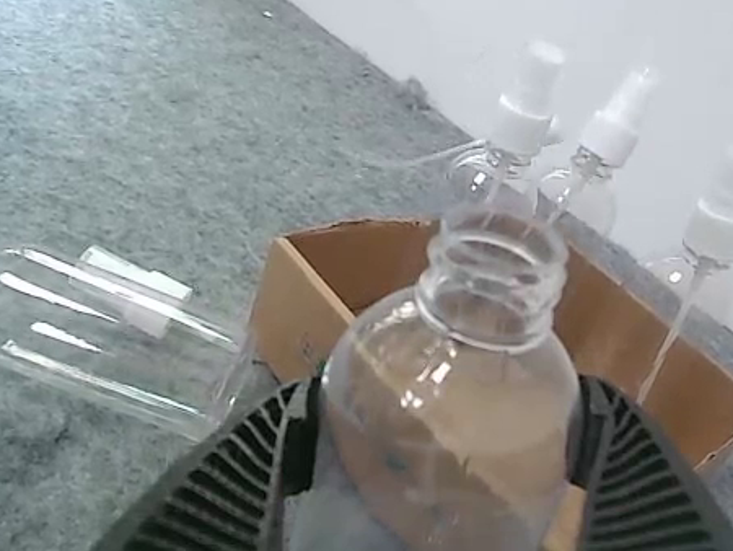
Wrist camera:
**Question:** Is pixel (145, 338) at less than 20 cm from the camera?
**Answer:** No

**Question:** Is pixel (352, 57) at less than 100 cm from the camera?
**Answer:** Yes

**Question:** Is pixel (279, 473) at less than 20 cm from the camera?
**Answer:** Yes

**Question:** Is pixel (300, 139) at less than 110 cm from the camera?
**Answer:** Yes

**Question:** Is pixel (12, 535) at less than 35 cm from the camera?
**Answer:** Yes

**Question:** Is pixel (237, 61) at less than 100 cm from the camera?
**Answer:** Yes

